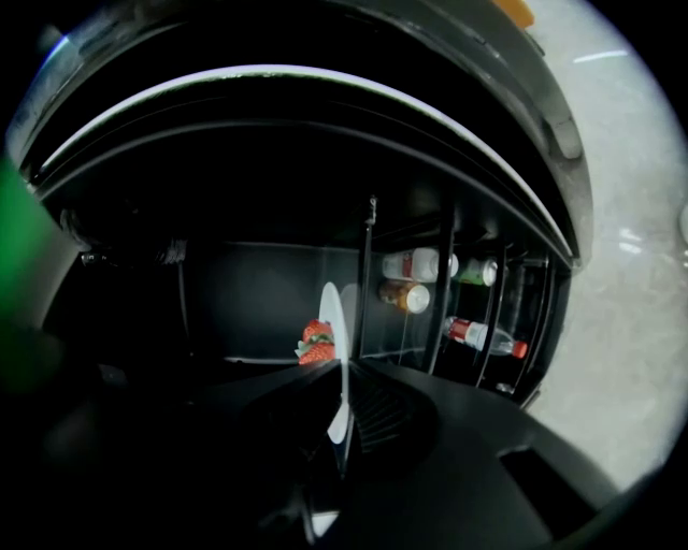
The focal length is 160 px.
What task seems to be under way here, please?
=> It looks like a plate of strawberries is being put into or taken out of the dark compartment.
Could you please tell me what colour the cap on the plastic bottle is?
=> The bottle's cap is red.
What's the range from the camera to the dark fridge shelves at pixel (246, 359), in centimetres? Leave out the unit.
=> 31.6
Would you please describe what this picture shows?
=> A fisheye view looks into a dark, shelved compartment holding drink cans and bottles, with strawberries by a white plate in front and a pale, shiny floor off to one side.
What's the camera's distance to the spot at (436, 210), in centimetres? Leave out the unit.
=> 10.6
